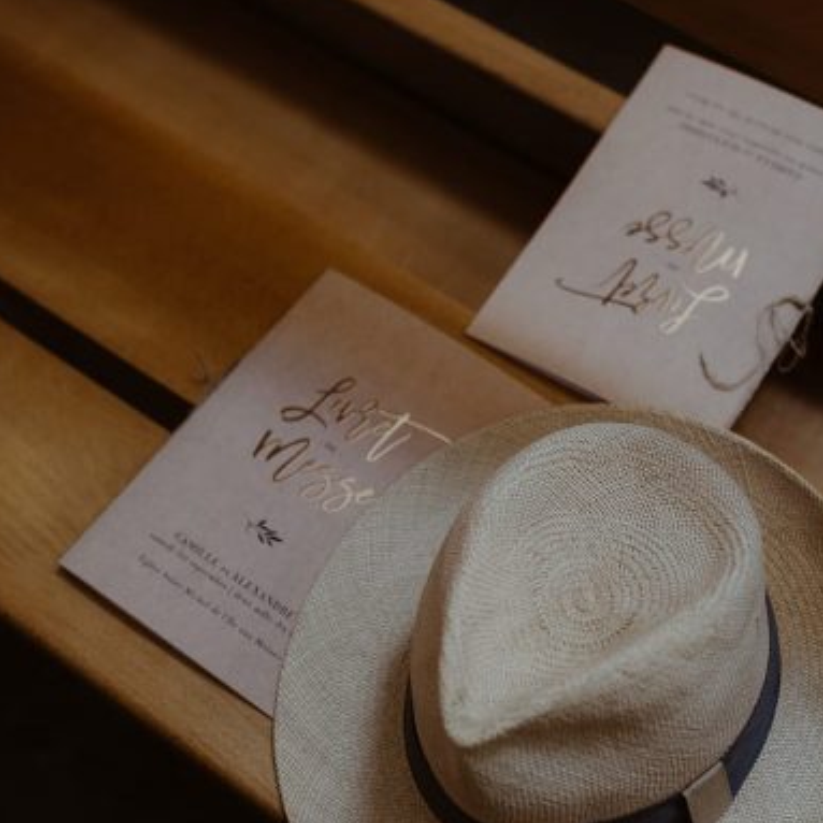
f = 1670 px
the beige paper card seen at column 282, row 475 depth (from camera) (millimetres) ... 871
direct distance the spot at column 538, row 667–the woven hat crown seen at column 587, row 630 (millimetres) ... 27
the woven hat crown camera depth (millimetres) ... 701
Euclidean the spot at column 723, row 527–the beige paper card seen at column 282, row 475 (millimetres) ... 273
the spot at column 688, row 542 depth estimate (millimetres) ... 707
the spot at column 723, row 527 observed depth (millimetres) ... 705
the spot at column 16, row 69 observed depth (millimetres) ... 1002
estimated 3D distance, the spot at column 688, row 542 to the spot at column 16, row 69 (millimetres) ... 560
